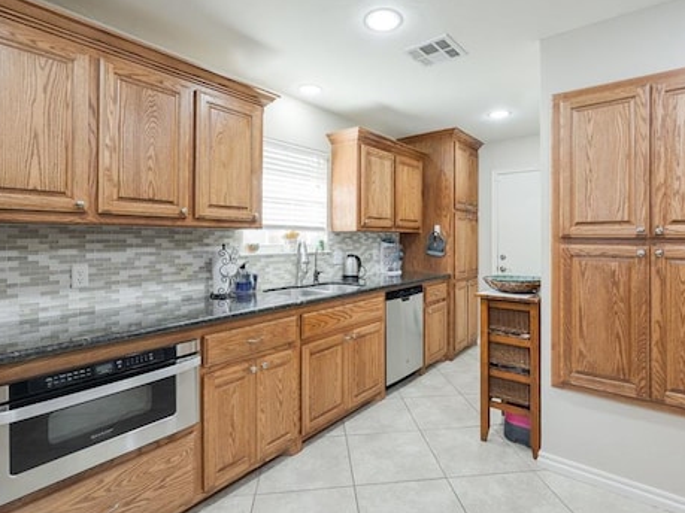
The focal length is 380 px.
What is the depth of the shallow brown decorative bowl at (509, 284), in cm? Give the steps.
Edge pixels: (484, 282), (541, 285)
Actual size ~ 36.2 cm
Size in the image = sqrt((541 - 484)**2 + (285 - 282)**2) = 57 px
Depth = focal length * actual size / size in the image = 380 * 36.2 / 57 = 241.3 cm
